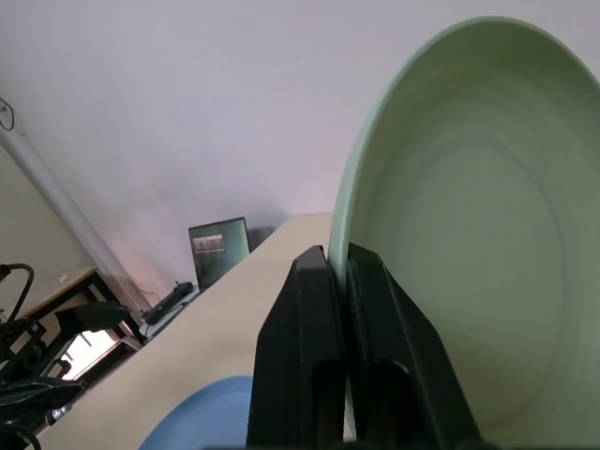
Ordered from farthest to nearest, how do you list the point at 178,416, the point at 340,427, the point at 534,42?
the point at 178,416
the point at 534,42
the point at 340,427

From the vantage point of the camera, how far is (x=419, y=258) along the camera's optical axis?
0.130m

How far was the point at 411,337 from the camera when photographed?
66 millimetres

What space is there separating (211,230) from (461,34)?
1.040 m

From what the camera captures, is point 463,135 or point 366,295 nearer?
point 366,295

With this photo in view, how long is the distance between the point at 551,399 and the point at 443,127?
119 mm

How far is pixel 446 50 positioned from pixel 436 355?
0.310 ft

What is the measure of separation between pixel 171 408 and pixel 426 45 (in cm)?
53.1

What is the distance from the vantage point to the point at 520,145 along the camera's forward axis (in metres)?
0.154

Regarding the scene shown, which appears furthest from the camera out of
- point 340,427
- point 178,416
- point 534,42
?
point 178,416

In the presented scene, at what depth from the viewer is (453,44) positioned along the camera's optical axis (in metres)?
0.113

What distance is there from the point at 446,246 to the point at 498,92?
0.064 m

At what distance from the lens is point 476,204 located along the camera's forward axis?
0.146 metres

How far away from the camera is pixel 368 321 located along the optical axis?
6.8cm

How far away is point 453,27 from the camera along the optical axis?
0.355ft

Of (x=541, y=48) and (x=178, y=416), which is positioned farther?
(x=178, y=416)

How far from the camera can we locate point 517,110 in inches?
5.91

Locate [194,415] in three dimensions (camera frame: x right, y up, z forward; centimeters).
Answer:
(-12.0, -22.7, 43.9)

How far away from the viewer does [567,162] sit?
0.524ft

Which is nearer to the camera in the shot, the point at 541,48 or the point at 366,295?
the point at 366,295

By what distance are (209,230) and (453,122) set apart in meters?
1.026

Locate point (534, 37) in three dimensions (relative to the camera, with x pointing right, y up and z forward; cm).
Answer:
(8.5, 6.7, 12.9)

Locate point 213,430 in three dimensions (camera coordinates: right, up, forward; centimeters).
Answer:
(-9.2, -23.0, 41.2)
